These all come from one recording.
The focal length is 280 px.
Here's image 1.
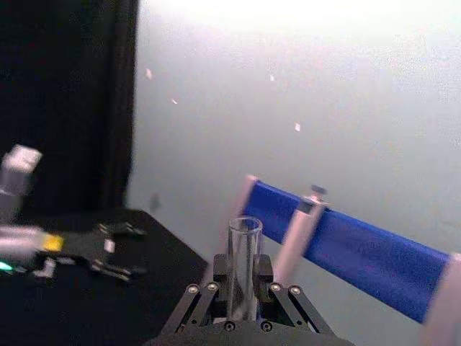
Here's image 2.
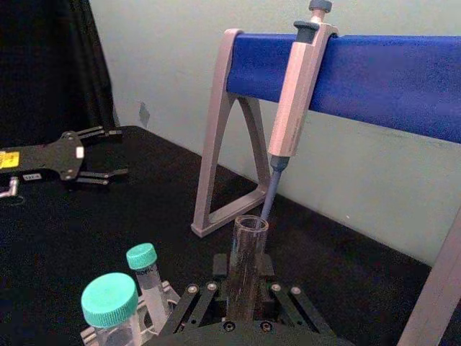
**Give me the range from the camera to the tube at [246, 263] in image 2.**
13.8 cm

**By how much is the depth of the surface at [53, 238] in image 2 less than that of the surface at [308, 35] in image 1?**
6.5 cm

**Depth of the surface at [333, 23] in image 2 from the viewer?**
35.5 cm

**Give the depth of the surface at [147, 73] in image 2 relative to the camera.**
73.8 cm

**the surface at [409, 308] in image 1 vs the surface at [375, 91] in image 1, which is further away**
The surface at [375, 91] in image 1

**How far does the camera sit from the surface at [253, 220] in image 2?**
14.3 cm

